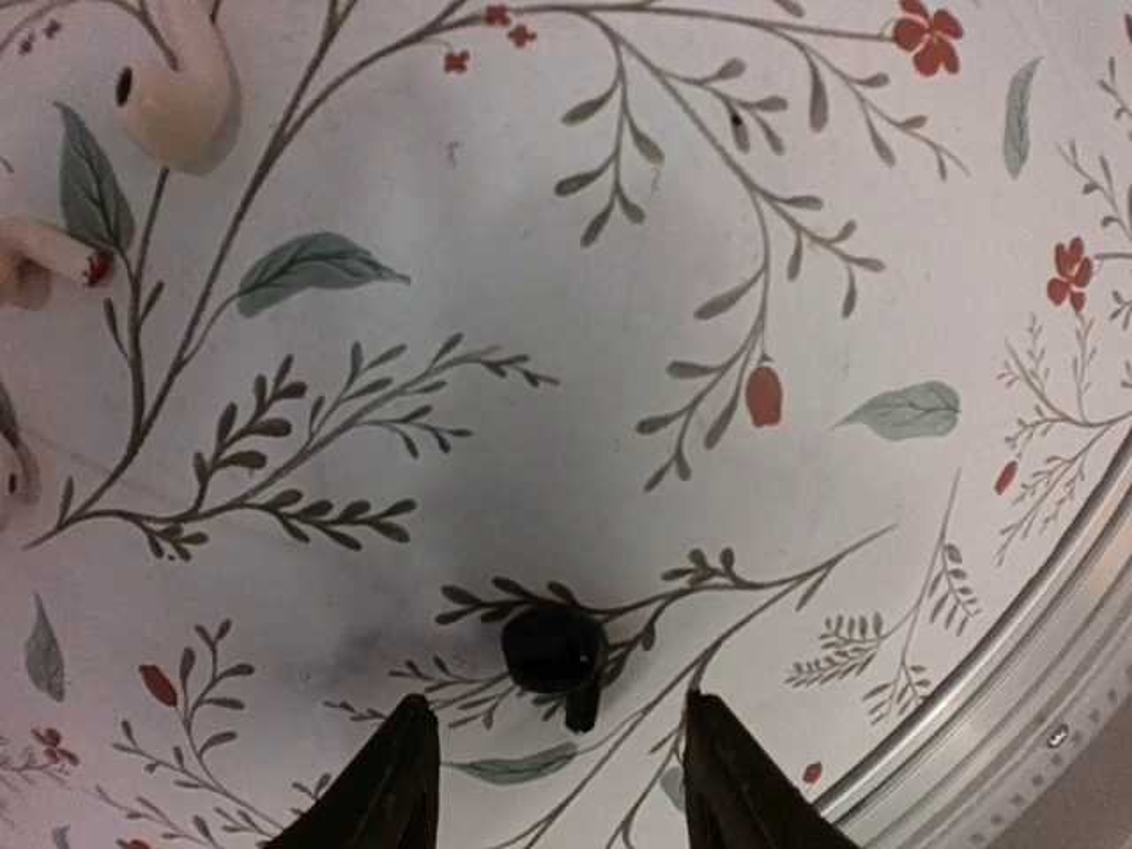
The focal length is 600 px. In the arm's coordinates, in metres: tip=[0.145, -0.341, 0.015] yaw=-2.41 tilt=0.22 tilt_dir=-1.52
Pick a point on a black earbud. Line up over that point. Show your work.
Black earbud: at (556, 646)
Going straight down, the gripper lands at: (557, 695)
Error right in the picture ≈ 0.000 m
Error up in the picture ≈ 0.011 m
Picture right, in the arm's axes = (cos(yaw), sin(yaw)) = (cos(-2.41), sin(-2.41)) = (-0.744, -0.668)
Picture up, in the arm's axes = (-sin(yaw), cos(yaw)) = (0.668, -0.744)
Move = error right · picture right + error up · picture up = 0.000 · (-0.744, -0.668) + 0.011 · (0.668, -0.744) = (0.007, -0.008) m
New position = tip + move = (0.145, -0.341) + (0.007, -0.008) = (0.152, -0.349) m
Distance to move = √(0.007² + (-0.008)²) = 0.011 m
Already lined up (within 0.02 m)? 0.011 < 0.02, so yes
